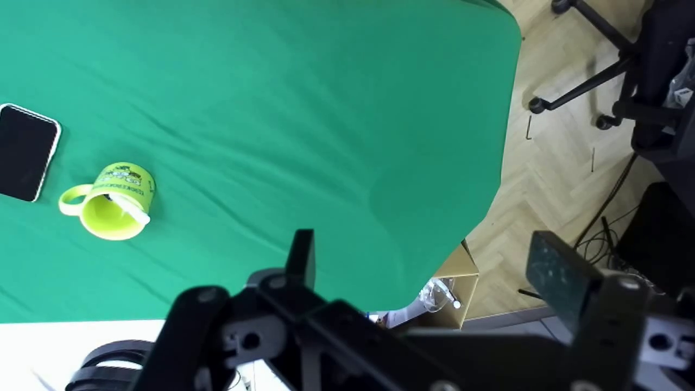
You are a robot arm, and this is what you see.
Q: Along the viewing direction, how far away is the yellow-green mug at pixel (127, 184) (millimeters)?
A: It's about 594 mm away.
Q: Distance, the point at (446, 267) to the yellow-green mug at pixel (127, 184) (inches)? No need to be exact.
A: The distance is about 43 in.
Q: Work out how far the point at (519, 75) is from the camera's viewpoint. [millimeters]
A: Around 1634 mm.
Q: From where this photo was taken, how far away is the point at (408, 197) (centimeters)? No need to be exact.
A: The depth is 82 cm.
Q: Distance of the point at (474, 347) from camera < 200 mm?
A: Yes
